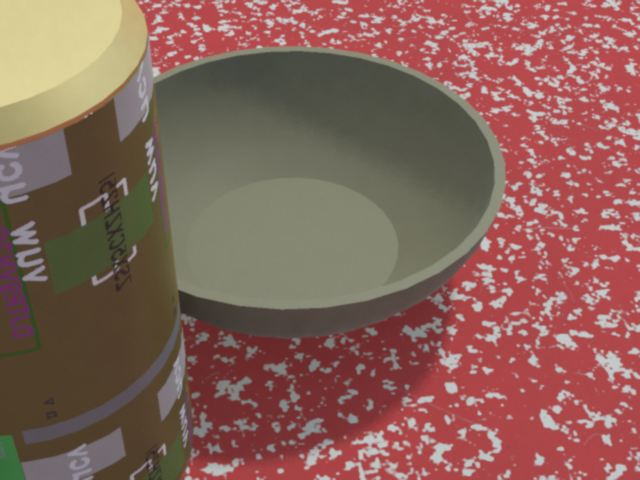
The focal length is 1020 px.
I'd like the distance from the camera to point (604, 447). -> Approximately 25.9 cm.
I'd like the distance from the camera to point (123, 196). -> Approximately 18.0 cm.
I'd like the distance from the camera to the bowl at (319, 188). -> Approximately 33.0 cm.
I'd like the distance from the camera to point (548, 398). -> Approximately 27.1 cm.
I'd like the distance from the camera to point (538, 195). -> Approximately 33.5 cm.
